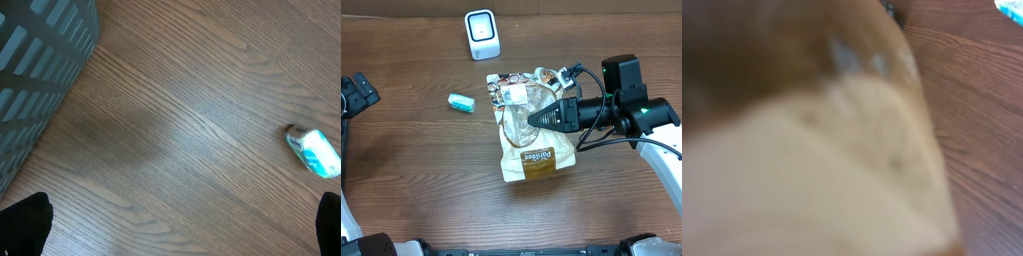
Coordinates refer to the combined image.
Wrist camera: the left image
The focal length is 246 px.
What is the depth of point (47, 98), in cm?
24.3
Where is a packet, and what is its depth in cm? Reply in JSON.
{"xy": [315, 152], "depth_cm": 31.6}
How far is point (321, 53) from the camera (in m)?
0.37
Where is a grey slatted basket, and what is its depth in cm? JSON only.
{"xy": [5, 83], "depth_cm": 14.2}
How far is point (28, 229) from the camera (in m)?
0.08
